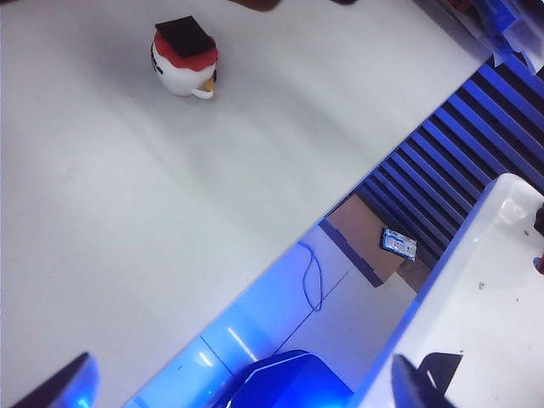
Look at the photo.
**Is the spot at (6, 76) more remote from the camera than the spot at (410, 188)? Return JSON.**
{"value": false}

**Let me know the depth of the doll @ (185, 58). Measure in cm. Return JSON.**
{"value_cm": 30.6}

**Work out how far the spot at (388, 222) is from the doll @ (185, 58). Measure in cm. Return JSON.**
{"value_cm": 115.0}

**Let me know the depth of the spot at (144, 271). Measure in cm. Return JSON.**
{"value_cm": 26.8}

